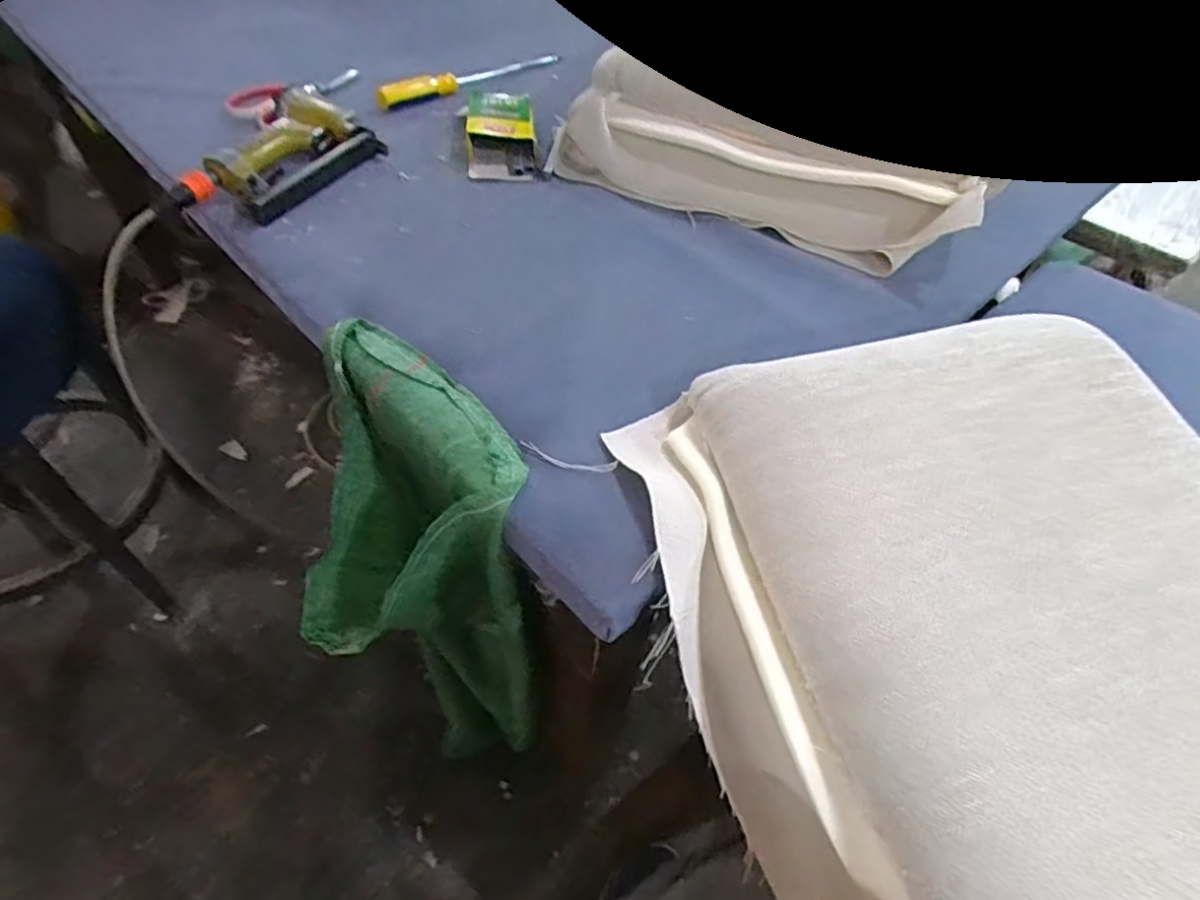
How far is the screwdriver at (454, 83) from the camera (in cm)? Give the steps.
Opposite edges: (376, 99), (557, 55)
Real size across the view ≈ 24.6 cm
Size in the image = √((557 - 376)² + (99 - 55)²) = 186 px
Focal length ≈ 640 px
Depth = focal length × real size / size in the image = 640 × 24.6 / 186 = 84.6 cm
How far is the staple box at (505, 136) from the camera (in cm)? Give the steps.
Opposite edges: (501, 92), (501, 181)
Real size across the view ≈ 10.4 cm
Size in the image = 181 - 92 = 89 px
Depth = focal length × real size / size in the image = 640 × 10.4 / 89 = 74.8 cm
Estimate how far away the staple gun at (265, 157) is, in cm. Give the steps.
Opposite edges: (179, 209), (346, 111)
Real size across the view ≈ 20.1 cm
Size in the image = √((346 - 179)² + (209 - 111)²) = 194 px
Depth = focal length × real size / size in the image = 640 × 20.1 / 194 = 66.3 cm
